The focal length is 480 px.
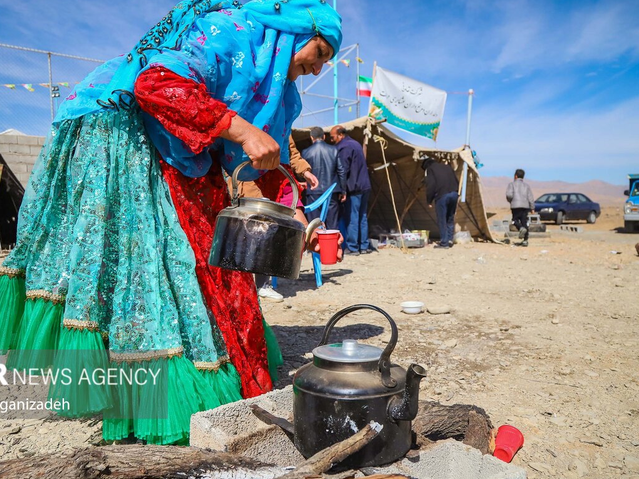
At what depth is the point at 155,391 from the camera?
173cm

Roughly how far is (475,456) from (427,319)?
247cm

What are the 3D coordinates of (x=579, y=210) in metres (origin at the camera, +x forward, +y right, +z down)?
(20.33, 10.62, -1.20)

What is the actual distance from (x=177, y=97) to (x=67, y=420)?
1503 mm

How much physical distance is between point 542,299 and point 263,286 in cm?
287

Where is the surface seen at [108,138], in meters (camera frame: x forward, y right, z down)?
(1.88, -0.86, -0.41)

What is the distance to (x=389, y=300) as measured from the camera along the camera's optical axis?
4.89 m

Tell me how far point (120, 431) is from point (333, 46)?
5.75 ft

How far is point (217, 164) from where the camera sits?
2155mm

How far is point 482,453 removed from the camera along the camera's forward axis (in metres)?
1.68

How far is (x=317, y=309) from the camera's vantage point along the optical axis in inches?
173

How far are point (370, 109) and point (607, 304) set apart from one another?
233 inches

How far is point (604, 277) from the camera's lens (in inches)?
257

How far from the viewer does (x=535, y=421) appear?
2.30 metres

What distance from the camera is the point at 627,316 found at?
4.36 meters

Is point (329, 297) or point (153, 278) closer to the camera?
point (153, 278)

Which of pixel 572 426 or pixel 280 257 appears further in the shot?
pixel 572 426

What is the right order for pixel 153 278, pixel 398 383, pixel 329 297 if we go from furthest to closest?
1. pixel 329 297
2. pixel 153 278
3. pixel 398 383

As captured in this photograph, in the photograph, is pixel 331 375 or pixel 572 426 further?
pixel 572 426

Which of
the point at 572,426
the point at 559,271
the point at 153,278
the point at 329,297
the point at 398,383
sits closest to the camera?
the point at 398,383

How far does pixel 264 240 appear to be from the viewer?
166 centimetres

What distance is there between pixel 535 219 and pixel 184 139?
64.3 ft

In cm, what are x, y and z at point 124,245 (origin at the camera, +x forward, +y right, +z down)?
(183, -77, 2)
